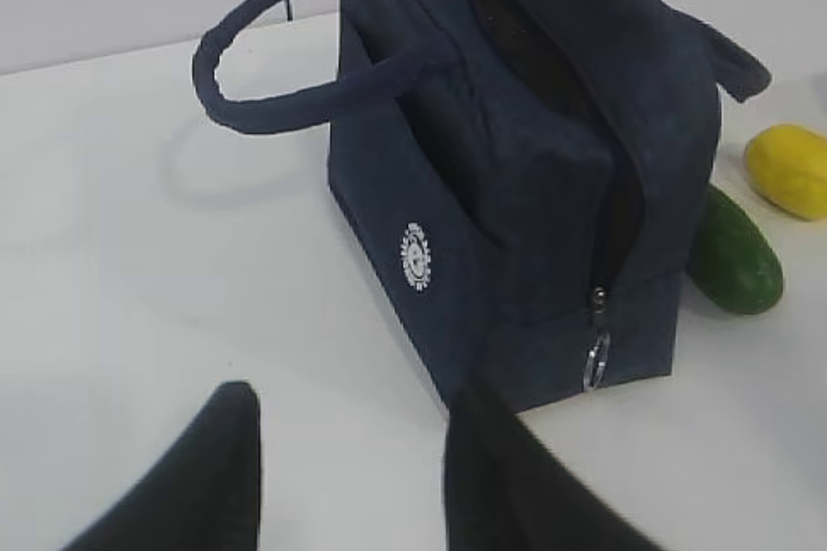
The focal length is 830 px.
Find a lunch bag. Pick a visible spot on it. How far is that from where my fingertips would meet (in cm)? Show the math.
Where the fingertips would meet: at (354, 467), depth ≈ 12.0 cm
Lunch bag: at (523, 104), depth ≈ 34.2 cm
Ahead = object depth − fingertip depth = 34.2 − 12.0 = 22.2 cm
Right of the fingertips ≈ 7.4 cm
Down from the fingertips ≈ -8.3 cm
Total distance = √(ahead² + right² + down²) = √(22.2² + 7.4² + (-8.3)²) = 24.8 cm
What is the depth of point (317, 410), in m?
0.448
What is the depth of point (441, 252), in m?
0.397
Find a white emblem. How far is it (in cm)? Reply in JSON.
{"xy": [412, 247], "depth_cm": 43.1}
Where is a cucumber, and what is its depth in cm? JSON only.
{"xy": [734, 266], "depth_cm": 46.8}
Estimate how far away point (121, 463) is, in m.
0.431
